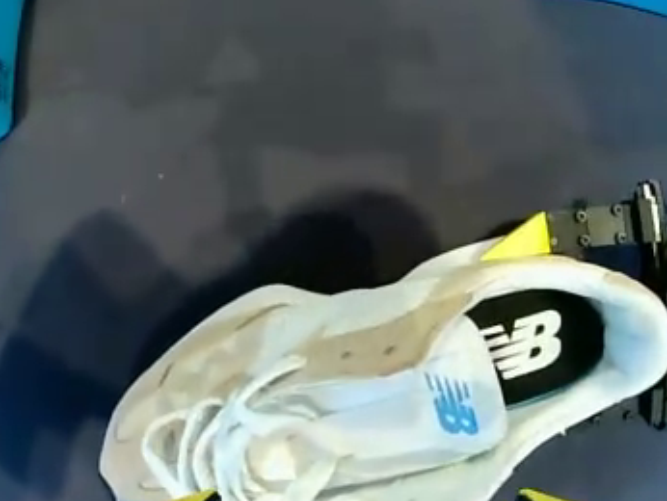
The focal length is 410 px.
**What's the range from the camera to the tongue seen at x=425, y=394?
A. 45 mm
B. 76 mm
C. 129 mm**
C

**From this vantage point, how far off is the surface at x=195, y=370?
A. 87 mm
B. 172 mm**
B

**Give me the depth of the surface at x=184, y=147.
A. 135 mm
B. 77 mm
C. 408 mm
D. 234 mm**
D

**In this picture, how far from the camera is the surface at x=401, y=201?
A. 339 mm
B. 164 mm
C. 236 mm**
C

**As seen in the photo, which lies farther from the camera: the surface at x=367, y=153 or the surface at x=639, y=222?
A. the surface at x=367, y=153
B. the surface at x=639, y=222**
A

